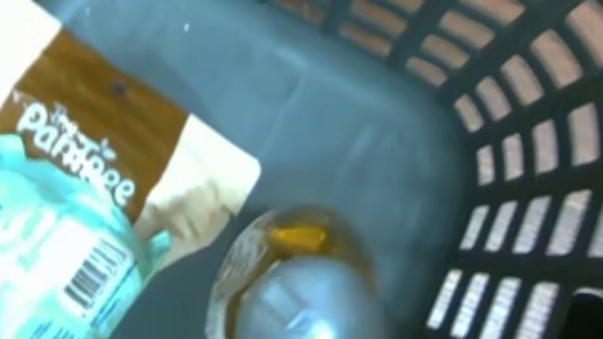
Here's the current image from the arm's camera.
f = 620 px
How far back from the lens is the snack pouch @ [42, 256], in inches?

8.8 inches

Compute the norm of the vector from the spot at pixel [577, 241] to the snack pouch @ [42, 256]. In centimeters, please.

18.3 centimeters

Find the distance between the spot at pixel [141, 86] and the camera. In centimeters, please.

27.2 centimeters

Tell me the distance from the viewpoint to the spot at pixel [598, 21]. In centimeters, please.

19.6 centimeters

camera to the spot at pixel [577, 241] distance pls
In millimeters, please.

203 millimeters

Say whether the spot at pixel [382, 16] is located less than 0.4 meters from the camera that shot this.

Yes

